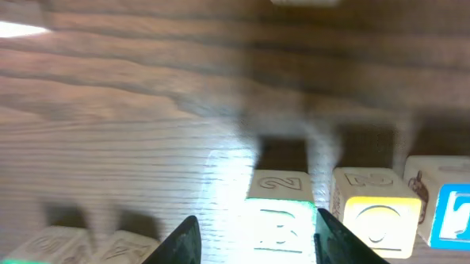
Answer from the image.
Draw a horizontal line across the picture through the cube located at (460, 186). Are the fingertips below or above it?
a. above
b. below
b.
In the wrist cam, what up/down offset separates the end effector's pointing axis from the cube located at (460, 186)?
Up by 15 millimeters.
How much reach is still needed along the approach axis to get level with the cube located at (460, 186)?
11 millimeters.
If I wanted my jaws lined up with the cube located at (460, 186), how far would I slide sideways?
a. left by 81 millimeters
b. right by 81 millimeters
b.
